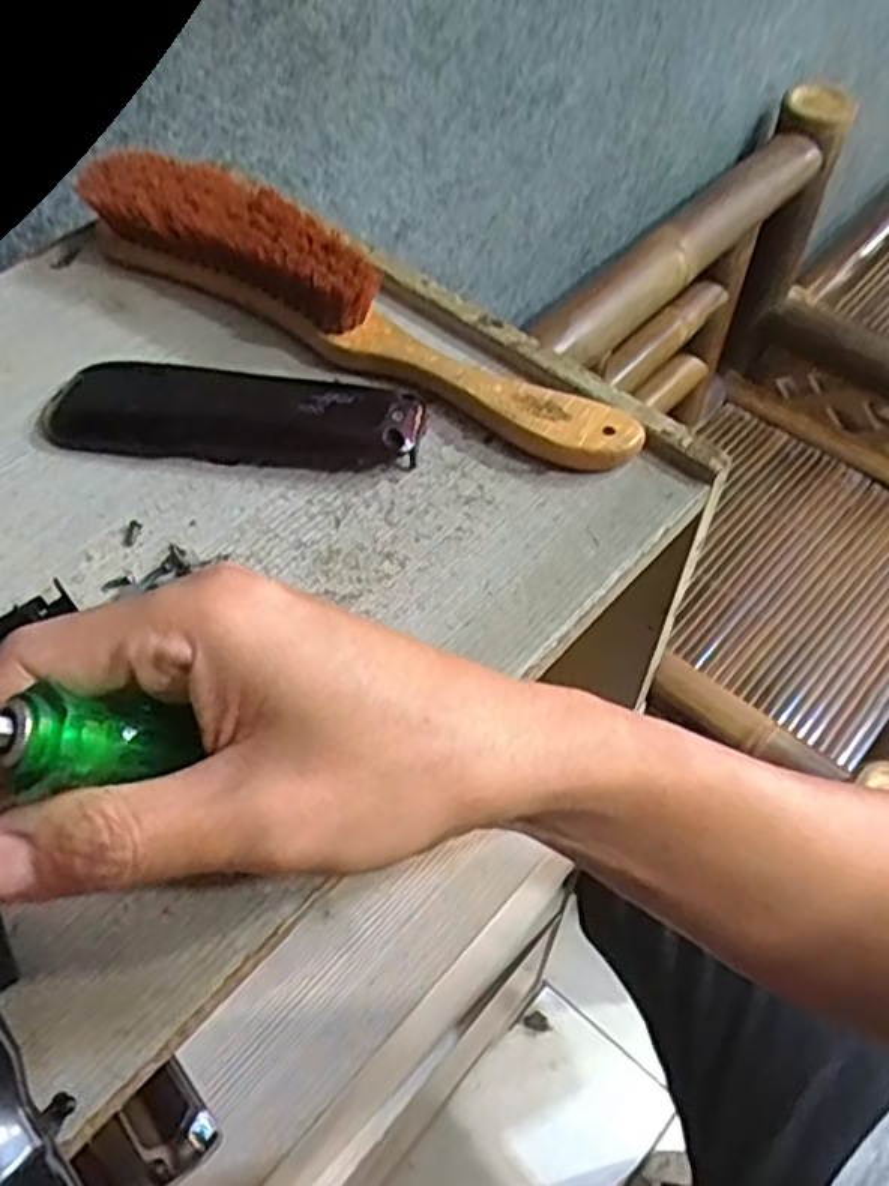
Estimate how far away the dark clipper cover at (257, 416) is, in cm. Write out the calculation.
Edges: (47, 404), (421, 436)
Physical size across the line of sight ≈ 14.3 cm
Apparent size = √((421 - 47)² + (436 - 404)²) = 375 px
Focal length ≈ 920 px
Depth = focal length × physical size / apparent size = 920 × 14.3 / 375 = 35.1 cm
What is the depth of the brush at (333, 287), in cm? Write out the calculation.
Edges: (83, 171), (645, 439)
Physical size across the line of sight ≈ 25.1 cm
Apparent size = √((645 - 83)² + (439 - 171)²) = 623 px
Depth = focal length × physical size / apparent size = 920 × 25.1 / 623 = 37.1 cm
